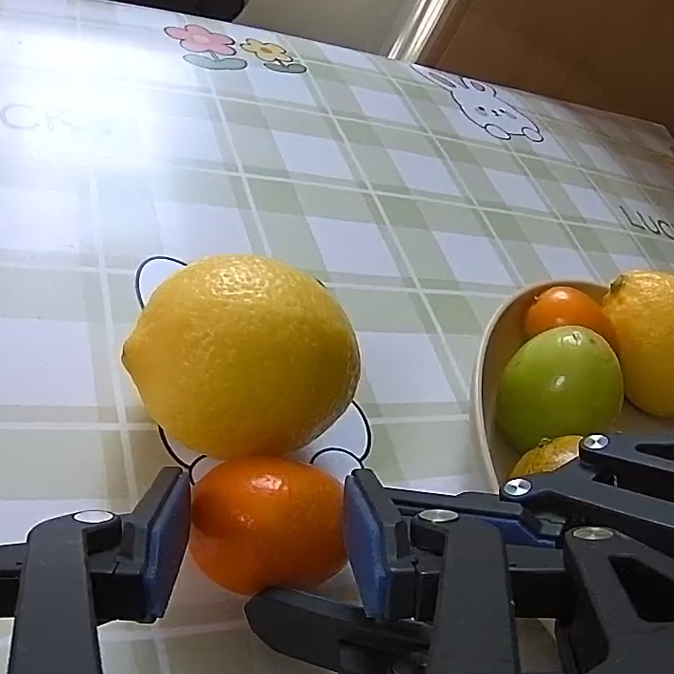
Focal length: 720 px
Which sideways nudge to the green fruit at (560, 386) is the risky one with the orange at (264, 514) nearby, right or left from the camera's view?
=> left
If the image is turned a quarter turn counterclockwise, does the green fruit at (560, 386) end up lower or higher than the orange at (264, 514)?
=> higher
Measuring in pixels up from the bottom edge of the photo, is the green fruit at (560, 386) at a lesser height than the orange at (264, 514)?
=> no
